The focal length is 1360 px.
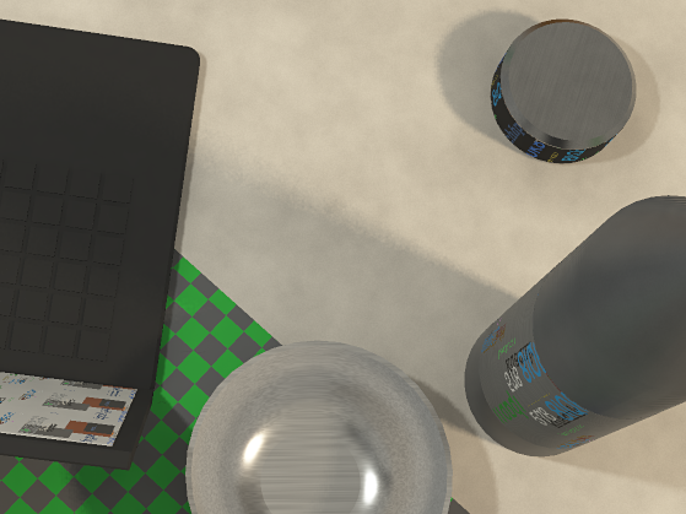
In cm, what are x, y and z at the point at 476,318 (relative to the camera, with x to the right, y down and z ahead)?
(8.1, 3.7, 81.7)

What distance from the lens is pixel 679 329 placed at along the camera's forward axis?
1.804ft

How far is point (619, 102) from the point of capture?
0.827 metres

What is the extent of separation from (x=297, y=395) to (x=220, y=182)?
14.0cm

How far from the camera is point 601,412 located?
2.115ft

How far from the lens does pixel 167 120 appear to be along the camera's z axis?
31.94 inches

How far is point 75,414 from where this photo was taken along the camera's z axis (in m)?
0.647

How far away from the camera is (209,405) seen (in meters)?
0.727

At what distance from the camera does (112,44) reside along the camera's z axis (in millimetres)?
819

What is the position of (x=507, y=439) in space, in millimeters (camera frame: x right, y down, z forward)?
(95, 105, 779)

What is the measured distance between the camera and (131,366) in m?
0.770

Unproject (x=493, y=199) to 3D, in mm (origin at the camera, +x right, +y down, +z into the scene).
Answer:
(93, -36, 838)

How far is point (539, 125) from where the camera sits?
0.816 m
